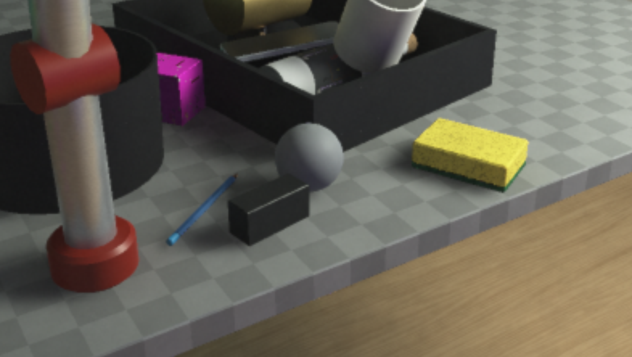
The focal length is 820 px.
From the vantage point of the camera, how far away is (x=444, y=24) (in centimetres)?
103.7

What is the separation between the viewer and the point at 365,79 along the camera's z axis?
0.860 metres

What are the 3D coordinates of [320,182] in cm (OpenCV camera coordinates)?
(0.5, 0.3, 78.2)

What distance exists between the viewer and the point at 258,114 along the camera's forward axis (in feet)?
2.963

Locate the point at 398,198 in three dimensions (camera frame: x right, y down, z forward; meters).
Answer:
(0.080, 0.019, 0.799)

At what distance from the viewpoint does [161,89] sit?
92.0 cm

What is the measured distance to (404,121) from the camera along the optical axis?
93.1 cm

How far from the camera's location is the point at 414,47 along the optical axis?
3.469 ft

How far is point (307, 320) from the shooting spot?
2.033 metres

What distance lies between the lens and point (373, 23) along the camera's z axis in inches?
35.14
